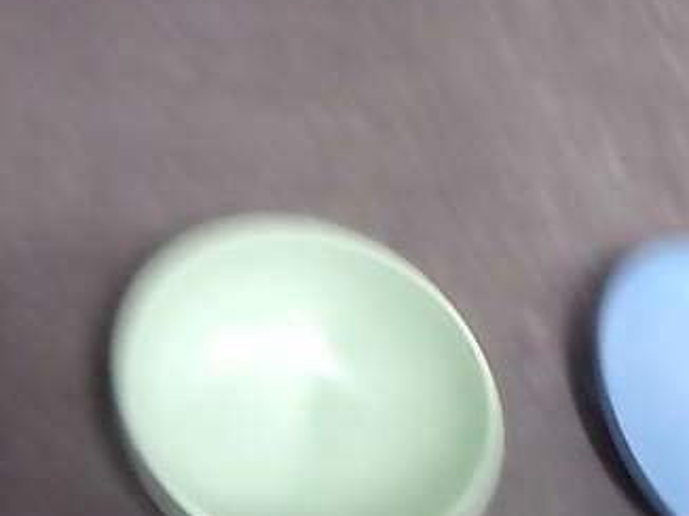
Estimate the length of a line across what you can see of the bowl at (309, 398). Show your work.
Actual size ≈ 13.8 cm
Opposite edges: (115, 398), (497, 398)
Size in pixels = 497 - 115 = 382 px
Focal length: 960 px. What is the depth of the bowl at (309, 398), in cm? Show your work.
Distance = focal length × actual size / size in pixels = 960 × 13.8 / 382 = 34.7 cm
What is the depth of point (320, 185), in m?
0.445
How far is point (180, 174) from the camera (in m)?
0.409
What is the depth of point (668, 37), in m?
0.665
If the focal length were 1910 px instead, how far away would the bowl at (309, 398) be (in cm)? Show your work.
Distance = focal length × actual size / size in pixels = 1910 × 13.8 / 382 = 69.0 cm
